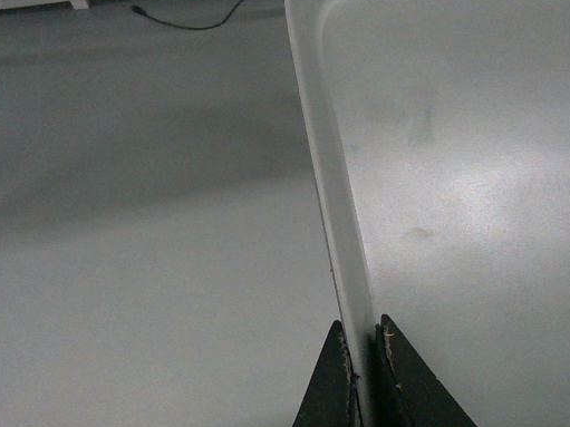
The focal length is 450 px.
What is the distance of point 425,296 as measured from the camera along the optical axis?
0.102 metres

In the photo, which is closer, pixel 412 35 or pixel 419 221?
pixel 419 221

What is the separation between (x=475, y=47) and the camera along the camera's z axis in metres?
0.132

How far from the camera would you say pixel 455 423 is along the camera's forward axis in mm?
66

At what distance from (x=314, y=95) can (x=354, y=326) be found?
0.209ft

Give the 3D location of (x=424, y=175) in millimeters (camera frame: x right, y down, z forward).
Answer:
(35, -10, 112)

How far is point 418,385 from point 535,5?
128mm

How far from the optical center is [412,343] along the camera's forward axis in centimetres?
10.1

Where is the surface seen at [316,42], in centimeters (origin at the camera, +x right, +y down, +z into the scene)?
(0.9, -4.9, 13.0)

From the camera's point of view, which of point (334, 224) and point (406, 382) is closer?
point (406, 382)

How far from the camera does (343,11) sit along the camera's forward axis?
0.136m

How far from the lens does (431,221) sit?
0.107 metres

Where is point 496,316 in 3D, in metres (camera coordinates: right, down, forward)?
(0.050, 0.024, 0.103)

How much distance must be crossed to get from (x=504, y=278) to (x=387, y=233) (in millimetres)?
30

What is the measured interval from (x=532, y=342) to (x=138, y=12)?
59.42 inches

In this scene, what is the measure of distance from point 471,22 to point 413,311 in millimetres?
92

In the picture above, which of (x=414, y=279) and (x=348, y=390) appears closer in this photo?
(x=348, y=390)

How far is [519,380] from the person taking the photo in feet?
0.324

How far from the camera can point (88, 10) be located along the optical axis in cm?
139.8

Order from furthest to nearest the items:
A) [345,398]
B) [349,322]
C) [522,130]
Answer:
[522,130] > [349,322] > [345,398]

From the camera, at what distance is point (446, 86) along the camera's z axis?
0.123 meters

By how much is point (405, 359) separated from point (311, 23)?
3.90 inches

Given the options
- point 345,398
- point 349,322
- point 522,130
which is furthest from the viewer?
point 522,130
